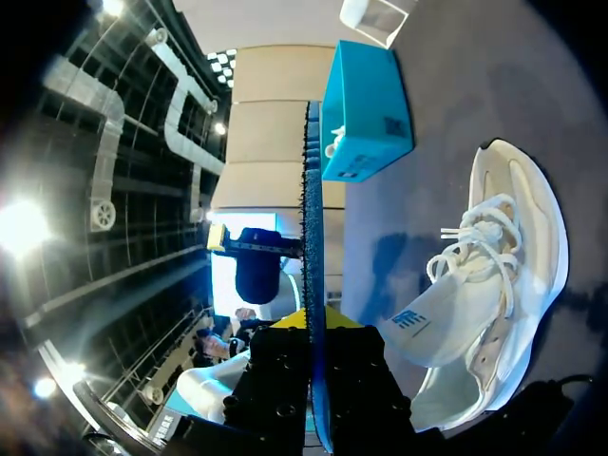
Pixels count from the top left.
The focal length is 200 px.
> Which is the more distant of the surface at [178, 98] and the surface at [190, 292]?
The surface at [190, 292].
> The surface at [260, 98]: more than 3 m from the lens or not?
No.
> How much distance separates the camera from the surface at [292, 190]?
2.01 m.
> What distance separates the surface at [263, 66] from the camera?
1.73 m.
> At what distance from the camera does the surface at [167, 283] appear?
4.18 m.
> If you stretched a string from the surface at [292, 190] straight to the surface at [433, 239], how long would it be?
1.83 m.
> Work out how far the surface at [433, 239] is from the camera's viewpoint.
0.29 m.
> Estimate the true distance between the surface at [190, 292] and the surface at [178, 98].
5.67 m.
